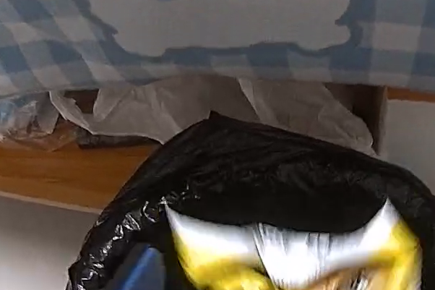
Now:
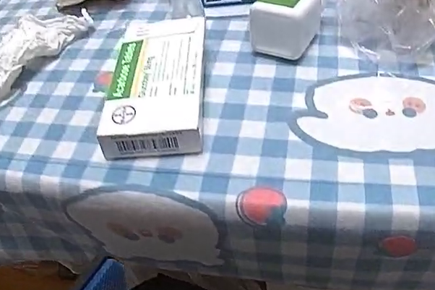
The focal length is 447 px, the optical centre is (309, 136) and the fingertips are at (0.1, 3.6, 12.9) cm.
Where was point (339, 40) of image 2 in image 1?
out of view
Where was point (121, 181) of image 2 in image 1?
out of view
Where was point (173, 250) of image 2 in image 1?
[248, 15]
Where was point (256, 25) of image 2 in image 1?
out of view
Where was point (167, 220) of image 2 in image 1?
out of view
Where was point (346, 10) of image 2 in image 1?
out of view
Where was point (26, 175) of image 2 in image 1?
out of view
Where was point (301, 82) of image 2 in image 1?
out of view
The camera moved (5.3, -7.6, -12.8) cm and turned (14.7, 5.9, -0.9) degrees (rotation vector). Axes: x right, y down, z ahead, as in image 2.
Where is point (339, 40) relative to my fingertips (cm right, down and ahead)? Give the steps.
Match in image 1: out of view, so can't triangulate
Estimated depth ≈ 34.6 cm
Right of the camera ≈ 2.3 cm
Down from the camera ≈ -7.6 cm
From the fingertips = (right, down, depth) - fingertips = (2.3, -7.6, 34.6) - (0.1, 3.6, 12.9) = (2.2, -11.2, 21.7) cm
Between the fingers? no
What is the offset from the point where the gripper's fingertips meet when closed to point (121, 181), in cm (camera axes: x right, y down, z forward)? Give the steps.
Match in image 1: out of view, so can't triangulate
Estimated depth ≈ 23.8 cm
Right of the camera ≈ -10.8 cm
Down from the camera ≈ 2.6 cm
From the fingertips = (right, down, depth) - fingertips = (-10.8, 2.6, 23.8) - (0.1, 3.6, 12.9) = (-10.9, -1.0, 10.9) cm
Between the fingers? no
